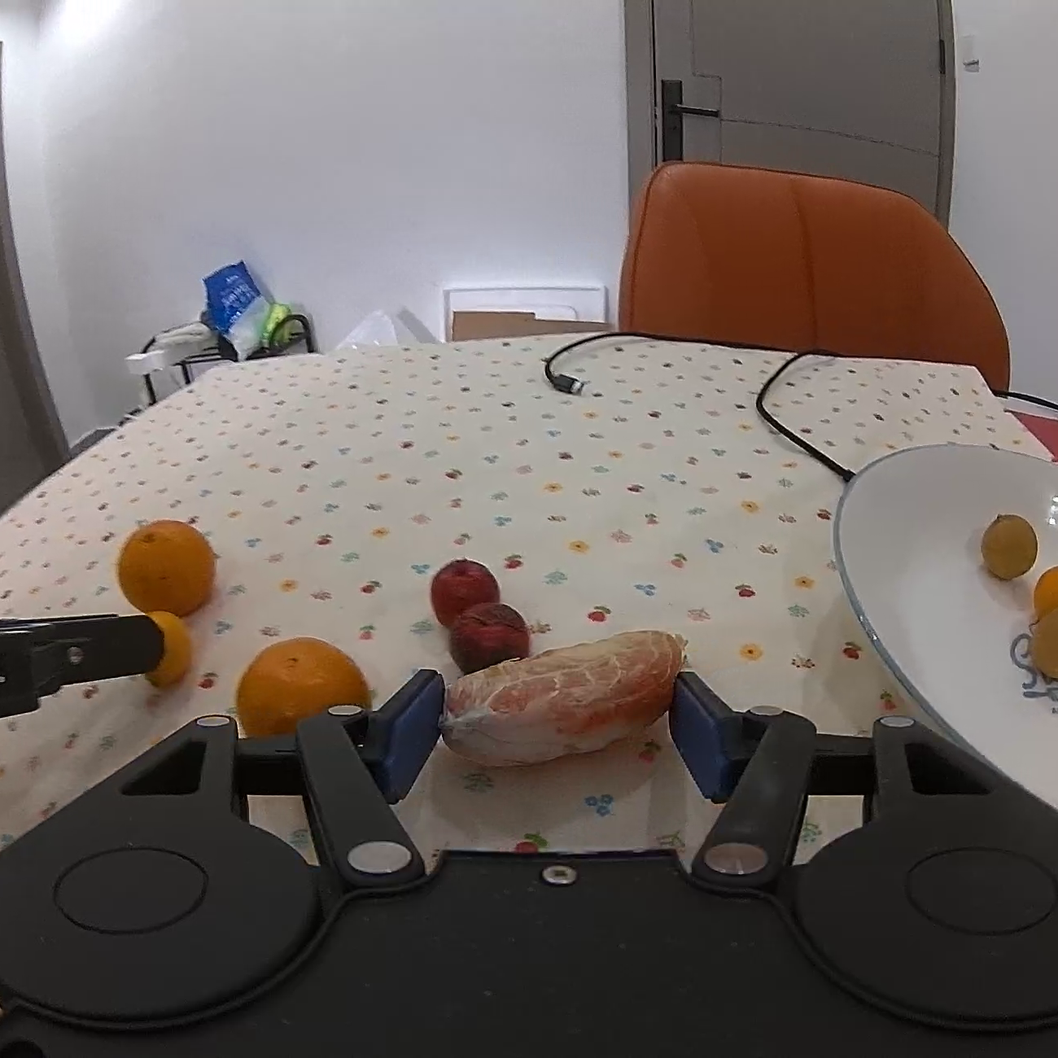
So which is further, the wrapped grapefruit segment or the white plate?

the white plate

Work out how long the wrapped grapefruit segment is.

5.3 cm

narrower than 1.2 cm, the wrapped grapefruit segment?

no

